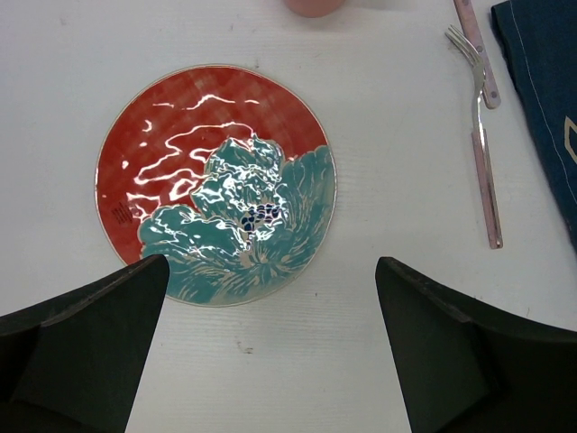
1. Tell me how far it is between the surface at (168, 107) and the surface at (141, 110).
about 0.023 m
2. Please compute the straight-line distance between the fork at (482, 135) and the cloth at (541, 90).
about 0.068 m
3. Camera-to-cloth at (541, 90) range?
about 0.333 m
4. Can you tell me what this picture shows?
A view between two dark gripper fingers of a white surface holding a shiny red and teal floral plate, a fork lying across another utensil's handle, a dark blue cloth, and part of a pinkish object at the top edge.
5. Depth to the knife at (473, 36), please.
about 0.334 m
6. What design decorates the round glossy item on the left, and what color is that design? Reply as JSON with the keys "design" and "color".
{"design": "large flower", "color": "teal"}
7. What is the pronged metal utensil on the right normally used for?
Picking up and eating food
